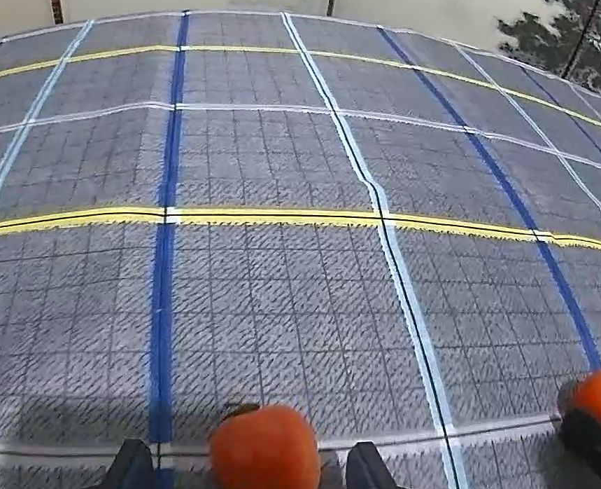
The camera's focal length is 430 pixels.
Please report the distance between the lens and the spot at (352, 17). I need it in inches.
The camera is 29.2 in from the spot at (352, 17).
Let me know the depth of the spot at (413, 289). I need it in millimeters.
Looks like 186 mm.
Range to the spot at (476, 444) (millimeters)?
Close to 141 mm.
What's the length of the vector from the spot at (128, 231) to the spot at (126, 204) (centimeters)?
roughly 1.9 cm
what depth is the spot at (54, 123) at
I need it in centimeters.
Maybe 24.0 cm.
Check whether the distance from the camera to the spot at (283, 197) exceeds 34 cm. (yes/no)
no
